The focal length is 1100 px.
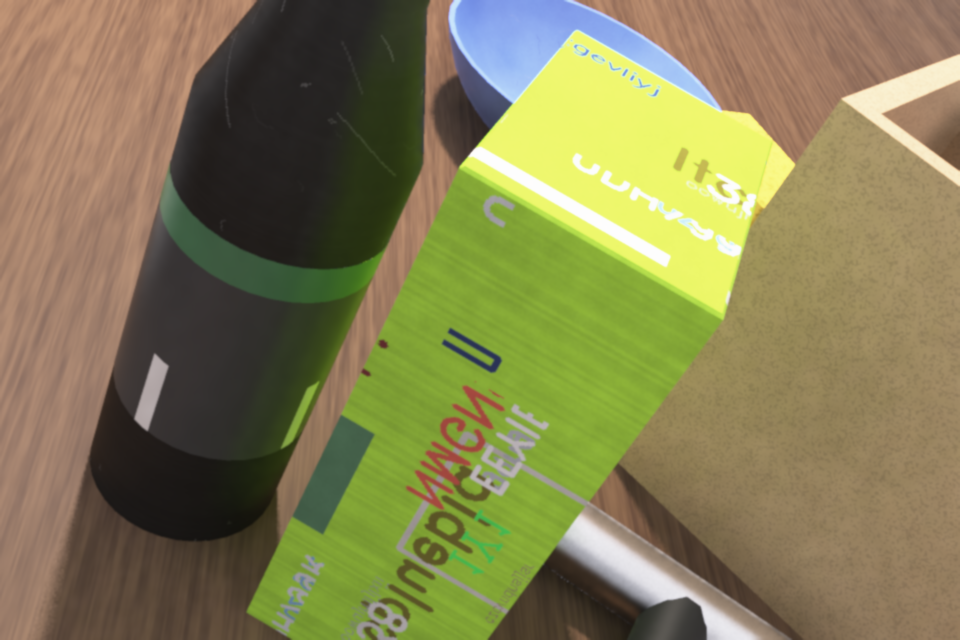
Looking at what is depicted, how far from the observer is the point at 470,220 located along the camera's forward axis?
0.233 meters

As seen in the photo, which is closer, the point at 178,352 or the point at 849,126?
the point at 178,352

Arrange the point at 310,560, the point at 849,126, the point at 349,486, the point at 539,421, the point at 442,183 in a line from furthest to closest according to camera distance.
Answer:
the point at 442,183 → the point at 849,126 → the point at 310,560 → the point at 349,486 → the point at 539,421

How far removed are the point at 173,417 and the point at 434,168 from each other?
0.273 m

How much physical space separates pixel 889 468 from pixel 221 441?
22.0cm

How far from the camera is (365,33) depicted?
24.3 cm

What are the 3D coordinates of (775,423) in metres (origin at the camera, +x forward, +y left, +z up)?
(0.395, -0.106, -0.037)

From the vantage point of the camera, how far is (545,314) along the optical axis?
239 mm

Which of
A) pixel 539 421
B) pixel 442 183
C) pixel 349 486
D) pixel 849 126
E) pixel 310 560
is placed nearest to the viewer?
pixel 539 421

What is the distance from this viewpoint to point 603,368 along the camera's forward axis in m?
0.241

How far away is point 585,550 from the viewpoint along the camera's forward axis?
37.2cm

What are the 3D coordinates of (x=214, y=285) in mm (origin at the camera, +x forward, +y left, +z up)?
(275, 66, 9)

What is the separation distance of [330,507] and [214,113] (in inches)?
4.19

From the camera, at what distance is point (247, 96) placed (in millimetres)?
250

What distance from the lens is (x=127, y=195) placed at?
0.443 m

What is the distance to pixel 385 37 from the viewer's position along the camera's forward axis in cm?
24.6

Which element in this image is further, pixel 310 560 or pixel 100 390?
pixel 100 390

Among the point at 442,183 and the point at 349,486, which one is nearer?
the point at 349,486

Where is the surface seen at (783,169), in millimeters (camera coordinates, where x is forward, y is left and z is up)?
(655, -180, 89)

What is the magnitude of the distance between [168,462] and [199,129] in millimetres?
105

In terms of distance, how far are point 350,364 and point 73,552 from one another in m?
0.134

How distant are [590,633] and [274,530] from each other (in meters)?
0.113

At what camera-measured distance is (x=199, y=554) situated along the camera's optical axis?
1.104 feet
